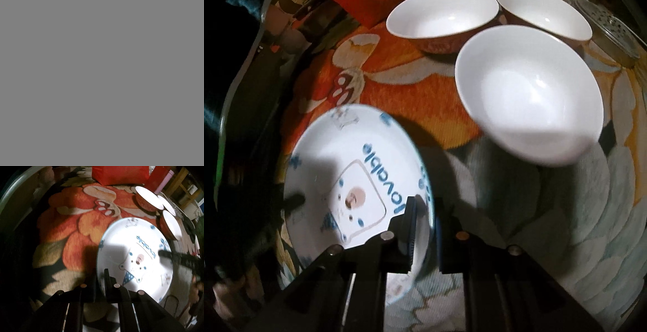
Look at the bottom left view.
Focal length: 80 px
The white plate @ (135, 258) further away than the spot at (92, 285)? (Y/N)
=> Y
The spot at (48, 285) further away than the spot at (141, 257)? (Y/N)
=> N
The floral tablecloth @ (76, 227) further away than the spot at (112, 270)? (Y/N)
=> Y
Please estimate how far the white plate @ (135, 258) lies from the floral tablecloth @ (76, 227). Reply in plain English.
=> Measured in 3D, the distance from the white plate @ (135, 258) to the floral tablecloth @ (76, 227) is 14.1 cm.
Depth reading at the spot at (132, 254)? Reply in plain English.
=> In this image, the depth of the spot at (132, 254) is roughly 15.3 cm.
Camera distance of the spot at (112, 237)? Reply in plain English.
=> The camera sees the spot at (112, 237) at a depth of 14.0 cm.
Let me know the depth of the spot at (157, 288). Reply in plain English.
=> Seen from the camera, the spot at (157, 288) lies at a depth of 13.2 cm.
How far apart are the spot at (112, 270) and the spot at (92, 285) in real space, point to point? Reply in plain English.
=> The spot at (112, 270) and the spot at (92, 285) are 6.1 cm apart.
